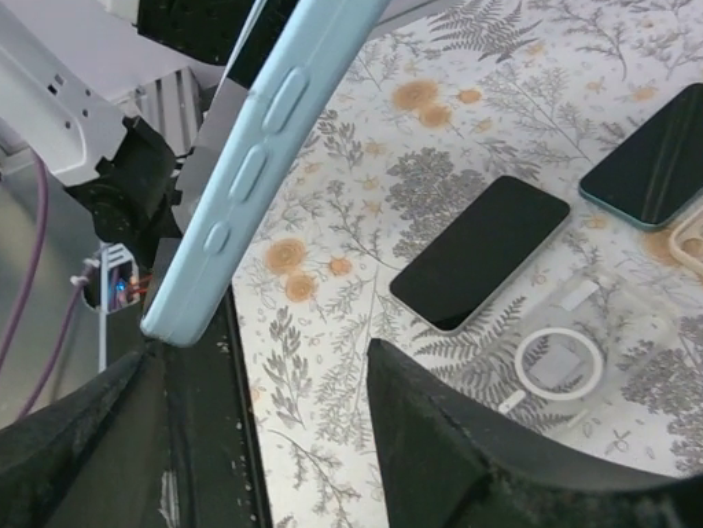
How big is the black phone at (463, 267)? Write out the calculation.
Actual span: about 14.4 cm
Endpoints: (417, 313), (542, 191)
Span in the image = sqrt((542 - 417)^2 + (313 - 191)^2) = 175 px
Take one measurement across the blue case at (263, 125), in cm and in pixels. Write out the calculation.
Actual span: about 1.1 cm
Endpoints: (240, 112), (300, 146)
Span in the image = sqrt((300 - 240)^2 + (146 - 112)^2) = 69 px
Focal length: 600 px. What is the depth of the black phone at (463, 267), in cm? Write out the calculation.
Distance from the camera = focal length * actual span / span in the image = 600 * 14.4 / 175 = 49.4 cm
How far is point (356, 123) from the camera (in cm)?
61.4
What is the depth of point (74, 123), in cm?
44.5
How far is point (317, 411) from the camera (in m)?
0.45
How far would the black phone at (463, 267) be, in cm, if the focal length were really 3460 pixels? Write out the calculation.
Distance from the camera = focal length * actual span / span in the image = 3460 * 14.4 / 175 = 284.7 cm
